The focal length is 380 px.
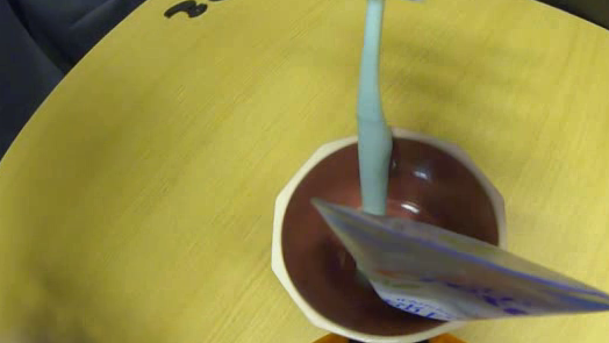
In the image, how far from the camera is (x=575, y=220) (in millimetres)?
213

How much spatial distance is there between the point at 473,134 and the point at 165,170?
270mm

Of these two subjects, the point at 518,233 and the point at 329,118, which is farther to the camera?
the point at 329,118

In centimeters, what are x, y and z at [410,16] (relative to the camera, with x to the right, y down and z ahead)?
(10.5, -18.5, 34.9)

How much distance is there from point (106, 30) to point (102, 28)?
12mm

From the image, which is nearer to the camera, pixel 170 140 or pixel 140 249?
pixel 140 249

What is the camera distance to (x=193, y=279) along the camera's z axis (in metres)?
0.27

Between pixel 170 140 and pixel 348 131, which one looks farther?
pixel 170 140

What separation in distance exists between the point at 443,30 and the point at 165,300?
14.73 inches

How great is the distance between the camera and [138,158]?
1.144ft

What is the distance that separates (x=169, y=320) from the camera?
10.19 inches

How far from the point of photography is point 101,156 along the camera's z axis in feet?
1.21

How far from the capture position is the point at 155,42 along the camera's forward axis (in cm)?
44.9

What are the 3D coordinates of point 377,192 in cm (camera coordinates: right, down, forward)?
(2.4, 0.8, 12.2)

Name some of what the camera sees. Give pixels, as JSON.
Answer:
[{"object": "toothpaste", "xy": [464, 277]}, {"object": "toothbrush", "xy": [371, 80]}, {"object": "cup", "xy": [335, 277]}]

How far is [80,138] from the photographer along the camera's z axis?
0.40m

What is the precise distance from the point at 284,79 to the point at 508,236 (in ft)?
0.83

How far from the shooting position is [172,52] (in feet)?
1.39
